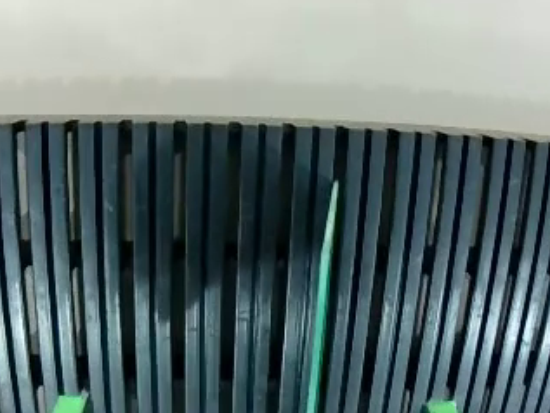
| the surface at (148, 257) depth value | 185 millimeters |
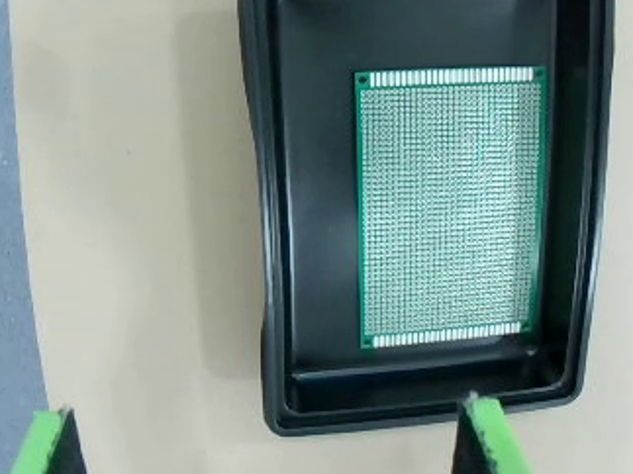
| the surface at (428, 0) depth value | 259 millimeters |
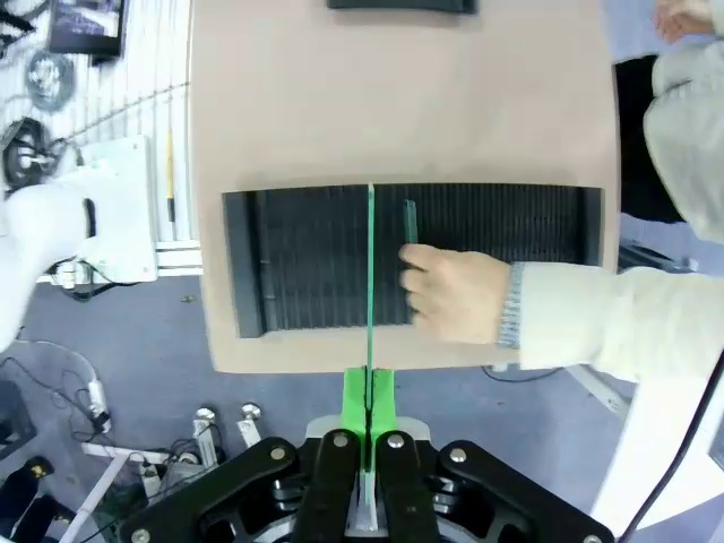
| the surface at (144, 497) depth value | 1568 millimeters |
